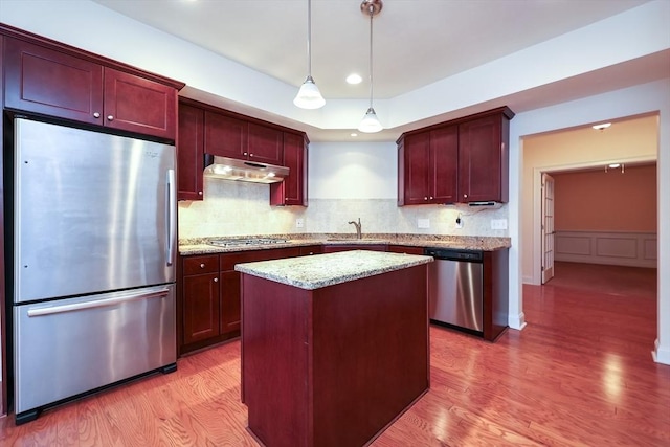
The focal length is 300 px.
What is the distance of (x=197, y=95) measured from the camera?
2.77 metres

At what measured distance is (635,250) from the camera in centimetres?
712

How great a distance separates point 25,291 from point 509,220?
13.3 feet

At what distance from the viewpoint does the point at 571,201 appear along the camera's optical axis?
8070 millimetres

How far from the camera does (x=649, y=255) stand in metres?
6.94

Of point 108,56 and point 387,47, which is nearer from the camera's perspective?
point 108,56

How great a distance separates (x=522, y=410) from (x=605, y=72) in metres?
2.55

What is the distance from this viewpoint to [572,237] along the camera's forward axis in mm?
8070

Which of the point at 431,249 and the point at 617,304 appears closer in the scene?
the point at 431,249

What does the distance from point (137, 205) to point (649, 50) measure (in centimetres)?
372

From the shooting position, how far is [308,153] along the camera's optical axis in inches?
168

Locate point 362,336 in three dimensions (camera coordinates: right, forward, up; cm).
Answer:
(14, 154, -58)

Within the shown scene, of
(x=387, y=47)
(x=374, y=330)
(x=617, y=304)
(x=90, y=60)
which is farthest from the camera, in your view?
(x=617, y=304)

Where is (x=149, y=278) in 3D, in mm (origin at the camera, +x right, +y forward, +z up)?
(-1361, 2213, -406)

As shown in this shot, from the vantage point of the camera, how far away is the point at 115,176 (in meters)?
2.05

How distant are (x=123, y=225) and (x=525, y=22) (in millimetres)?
3283

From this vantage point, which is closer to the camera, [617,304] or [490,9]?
[490,9]

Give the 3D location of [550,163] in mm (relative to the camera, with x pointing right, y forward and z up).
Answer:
(3622, 5086, 1005)

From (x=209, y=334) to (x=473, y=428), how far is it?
218 centimetres

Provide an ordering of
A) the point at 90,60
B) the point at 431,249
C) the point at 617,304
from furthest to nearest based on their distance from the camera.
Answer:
1. the point at 617,304
2. the point at 431,249
3. the point at 90,60

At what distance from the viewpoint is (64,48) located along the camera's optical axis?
1872 millimetres

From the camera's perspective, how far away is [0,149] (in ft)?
5.53

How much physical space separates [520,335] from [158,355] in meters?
3.36
